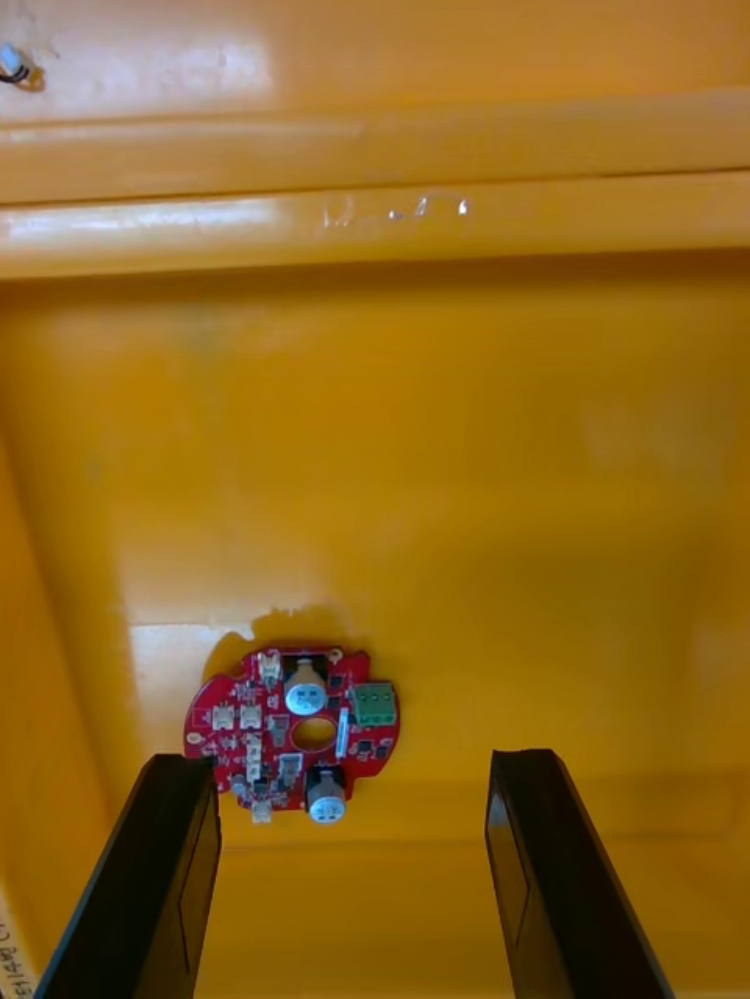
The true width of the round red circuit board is 9 centimeters.
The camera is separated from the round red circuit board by 26 centimeters.
